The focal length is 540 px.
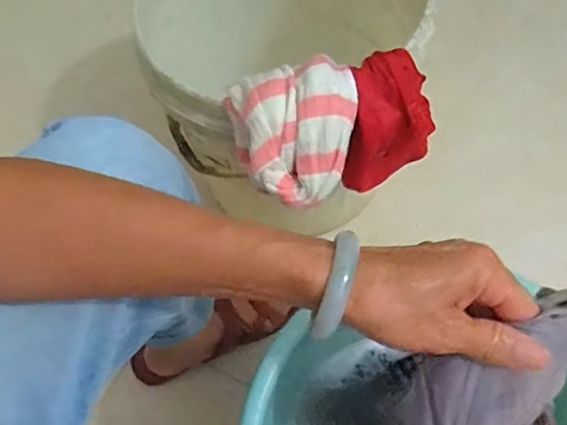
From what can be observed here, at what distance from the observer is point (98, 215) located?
0.274 m

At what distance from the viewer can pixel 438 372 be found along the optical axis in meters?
0.317

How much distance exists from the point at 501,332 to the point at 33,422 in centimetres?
30.2

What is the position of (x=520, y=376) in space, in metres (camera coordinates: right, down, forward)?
(0.133, 0.092, 0.307)

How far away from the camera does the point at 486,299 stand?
0.289m

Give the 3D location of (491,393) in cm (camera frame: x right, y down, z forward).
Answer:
(11.9, 10.4, 31.3)

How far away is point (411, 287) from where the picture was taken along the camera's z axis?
27.1cm

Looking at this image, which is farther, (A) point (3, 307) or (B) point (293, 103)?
(B) point (293, 103)

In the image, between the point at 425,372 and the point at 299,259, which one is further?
the point at 425,372

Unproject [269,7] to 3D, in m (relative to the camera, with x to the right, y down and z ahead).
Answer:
(-0.020, -0.271, 0.718)

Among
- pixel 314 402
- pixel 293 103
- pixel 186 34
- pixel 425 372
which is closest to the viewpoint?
pixel 425 372

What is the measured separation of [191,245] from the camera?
27.4 centimetres

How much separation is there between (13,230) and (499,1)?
1039mm

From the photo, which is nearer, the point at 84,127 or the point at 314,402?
the point at 84,127

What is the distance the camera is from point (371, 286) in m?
0.271

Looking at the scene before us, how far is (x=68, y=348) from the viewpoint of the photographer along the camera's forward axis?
0.349m

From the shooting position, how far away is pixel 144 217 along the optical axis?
0.895 feet

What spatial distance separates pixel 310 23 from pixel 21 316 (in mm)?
556

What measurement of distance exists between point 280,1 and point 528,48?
469 millimetres

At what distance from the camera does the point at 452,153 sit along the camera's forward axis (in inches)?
32.86

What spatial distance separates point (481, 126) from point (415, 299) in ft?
2.169

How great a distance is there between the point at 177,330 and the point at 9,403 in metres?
0.223

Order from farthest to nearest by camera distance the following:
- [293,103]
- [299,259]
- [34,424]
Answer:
[293,103] > [34,424] > [299,259]
